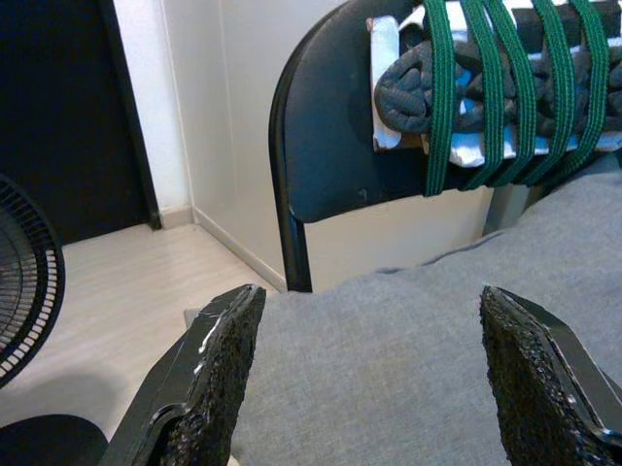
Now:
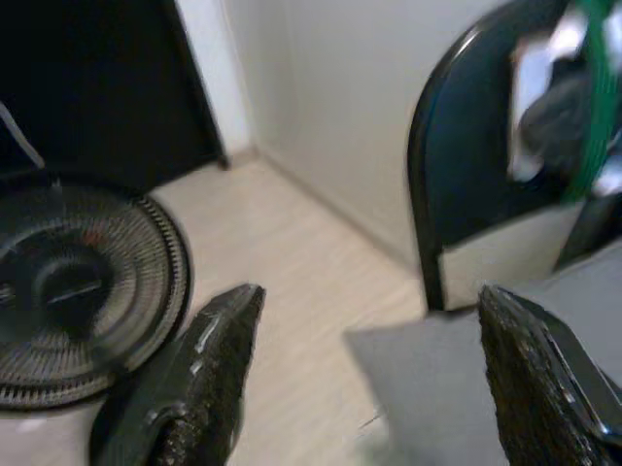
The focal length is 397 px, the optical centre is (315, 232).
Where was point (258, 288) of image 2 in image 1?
on the gripper
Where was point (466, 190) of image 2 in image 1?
[327, 157]
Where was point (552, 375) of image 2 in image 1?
on the gripper
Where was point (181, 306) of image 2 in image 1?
[40, 331]
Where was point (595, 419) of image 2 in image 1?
on the gripper
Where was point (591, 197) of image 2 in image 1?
[452, 172]
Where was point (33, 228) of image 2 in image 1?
out of view
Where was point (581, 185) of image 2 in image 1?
[440, 156]
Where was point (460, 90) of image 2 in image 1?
[319, 53]
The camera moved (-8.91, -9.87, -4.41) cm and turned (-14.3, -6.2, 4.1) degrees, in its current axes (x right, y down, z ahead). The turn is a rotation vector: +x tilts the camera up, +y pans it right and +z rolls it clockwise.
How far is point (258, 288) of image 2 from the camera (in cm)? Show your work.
Same point in image 1: it moves with the camera, so can't triangulate
Estimated depth: about 10.8 cm
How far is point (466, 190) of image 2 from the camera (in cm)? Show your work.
Same point in image 1: (327, 157)
Lens distortion: small
Corrected for the turn = (327, 157) rotated by (14.3, 6.2, -4.1) degrees = (364, 43)
Shift in y = 43 - 190 = -147 px
Pixels from centre = 43 - 232 = -189 px
Depth = (focal length * move down - pixels from centre * move ahead) / shift = (397 * (-9.87) - (-189) * (-4.41)) / (-147) = (-3918.39 - 833.49) / (-147) = -4751.88 / (-147) = 32.3 cm
